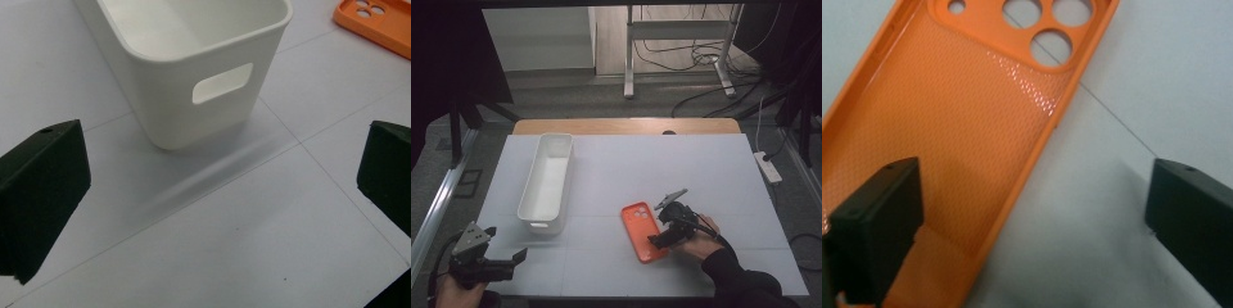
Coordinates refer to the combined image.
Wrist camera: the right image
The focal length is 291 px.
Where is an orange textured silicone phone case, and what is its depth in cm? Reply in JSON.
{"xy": [945, 125], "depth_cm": 11.1}
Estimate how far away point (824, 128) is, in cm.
10.5
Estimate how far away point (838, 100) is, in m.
0.107
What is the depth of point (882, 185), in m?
0.071
